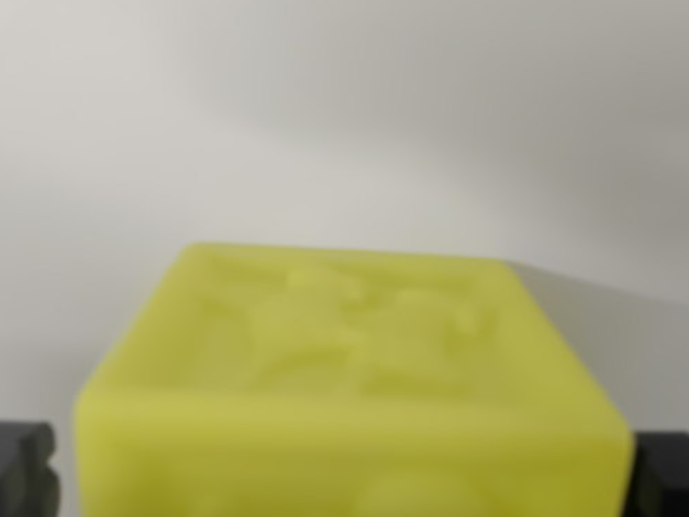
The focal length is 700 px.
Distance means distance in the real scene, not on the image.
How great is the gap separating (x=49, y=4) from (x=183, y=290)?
48 millimetres

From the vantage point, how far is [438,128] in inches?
4.32

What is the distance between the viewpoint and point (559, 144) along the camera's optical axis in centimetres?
11.1

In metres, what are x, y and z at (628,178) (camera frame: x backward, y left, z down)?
(-0.112, -0.045, -0.013)

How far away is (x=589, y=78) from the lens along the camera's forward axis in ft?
0.354

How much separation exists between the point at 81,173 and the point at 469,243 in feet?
0.207

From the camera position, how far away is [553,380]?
8.0cm

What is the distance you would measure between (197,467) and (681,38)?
92 millimetres

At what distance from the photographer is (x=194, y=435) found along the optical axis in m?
0.071

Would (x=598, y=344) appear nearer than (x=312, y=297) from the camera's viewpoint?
No

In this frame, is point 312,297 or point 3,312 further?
point 3,312

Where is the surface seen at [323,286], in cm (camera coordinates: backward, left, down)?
(-10.0, 0.3, 0.4)

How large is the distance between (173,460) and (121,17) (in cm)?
6.8

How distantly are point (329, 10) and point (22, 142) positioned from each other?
0.052 metres

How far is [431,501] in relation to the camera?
7.4 cm

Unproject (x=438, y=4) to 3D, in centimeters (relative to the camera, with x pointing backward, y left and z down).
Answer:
(-10.5, -1.4, -3.8)

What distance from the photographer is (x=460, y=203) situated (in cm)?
11.3

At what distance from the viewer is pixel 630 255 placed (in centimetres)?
11.6

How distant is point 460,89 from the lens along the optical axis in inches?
4.26

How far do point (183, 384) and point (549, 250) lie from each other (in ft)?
0.218
